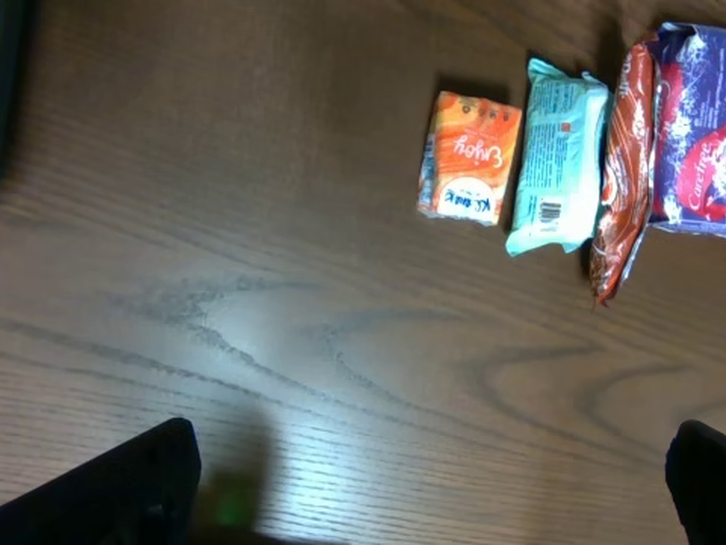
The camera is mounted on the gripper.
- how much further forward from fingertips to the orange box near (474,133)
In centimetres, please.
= 23.4
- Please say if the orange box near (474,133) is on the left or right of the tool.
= right
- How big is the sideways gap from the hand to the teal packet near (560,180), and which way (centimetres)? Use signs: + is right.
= +8.1
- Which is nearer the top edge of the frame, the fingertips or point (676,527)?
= The fingertips.
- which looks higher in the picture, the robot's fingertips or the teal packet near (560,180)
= The teal packet near (560,180).
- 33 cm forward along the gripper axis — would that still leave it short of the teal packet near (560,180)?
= No.
